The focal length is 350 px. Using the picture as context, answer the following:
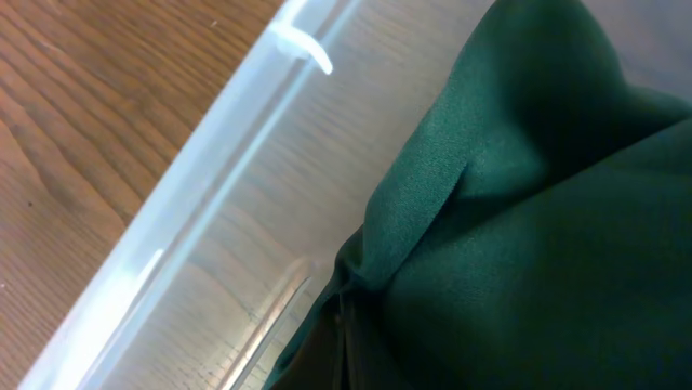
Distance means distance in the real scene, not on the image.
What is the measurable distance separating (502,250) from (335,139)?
0.092 metres

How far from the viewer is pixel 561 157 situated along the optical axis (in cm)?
15.5

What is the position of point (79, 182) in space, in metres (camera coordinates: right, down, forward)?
(-0.148, -0.006, 0.195)

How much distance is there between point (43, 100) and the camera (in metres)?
0.206

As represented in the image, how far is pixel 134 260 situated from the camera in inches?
7.20

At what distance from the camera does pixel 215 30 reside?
19.6cm

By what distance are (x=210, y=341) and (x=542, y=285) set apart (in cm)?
15.5

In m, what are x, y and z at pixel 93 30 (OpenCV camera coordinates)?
(-0.150, -0.097, 0.208)

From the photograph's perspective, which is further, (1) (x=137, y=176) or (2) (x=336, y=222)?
(1) (x=137, y=176)

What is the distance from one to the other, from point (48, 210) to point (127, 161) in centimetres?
5.4

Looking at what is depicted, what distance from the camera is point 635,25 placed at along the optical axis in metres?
0.162

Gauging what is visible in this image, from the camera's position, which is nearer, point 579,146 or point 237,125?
point 579,146

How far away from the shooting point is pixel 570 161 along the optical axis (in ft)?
0.510

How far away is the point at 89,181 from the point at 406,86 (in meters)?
0.180

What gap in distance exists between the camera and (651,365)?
0.141 meters

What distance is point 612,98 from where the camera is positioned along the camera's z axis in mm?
153
